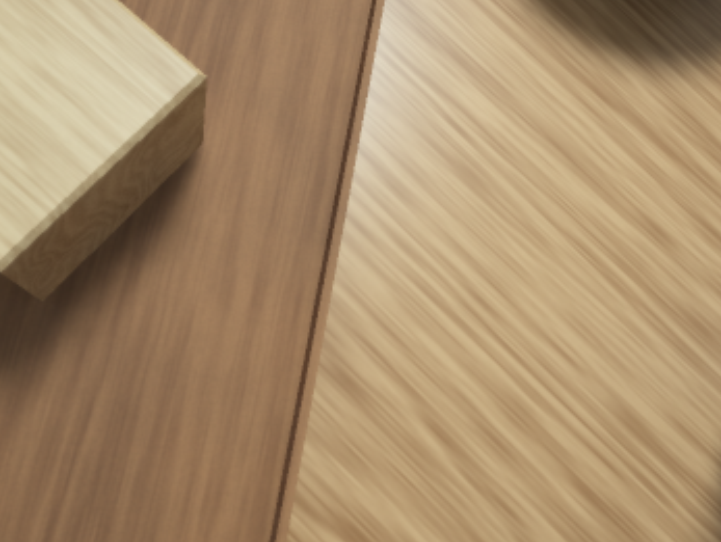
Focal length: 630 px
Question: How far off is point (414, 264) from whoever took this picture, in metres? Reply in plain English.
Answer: The camera sees point (414, 264) at a depth of 0.163 metres.

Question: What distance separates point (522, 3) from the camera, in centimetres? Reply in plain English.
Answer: Point (522, 3) lies at roughly 18.8 centimetres from the camera.

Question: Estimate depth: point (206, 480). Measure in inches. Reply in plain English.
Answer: The camera is separated from point (206, 480) by 5.4 inches.

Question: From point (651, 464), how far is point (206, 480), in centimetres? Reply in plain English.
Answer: distance from point (651, 464) to point (206, 480) is roughly 11.0 centimetres

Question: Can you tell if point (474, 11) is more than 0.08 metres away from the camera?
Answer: Yes

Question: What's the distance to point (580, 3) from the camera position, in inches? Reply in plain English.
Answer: From where the picture was taken, point (580, 3) is about 7.6 inches away.

